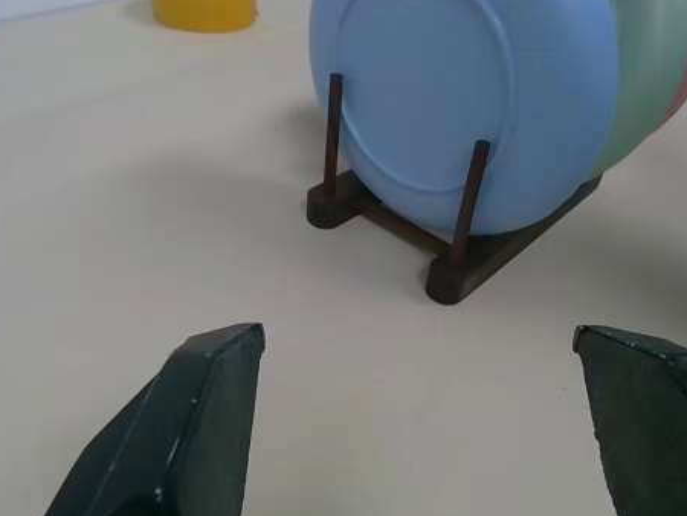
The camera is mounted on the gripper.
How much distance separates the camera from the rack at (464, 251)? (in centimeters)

33.1 centimeters

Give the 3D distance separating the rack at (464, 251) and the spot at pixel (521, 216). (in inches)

1.6 inches

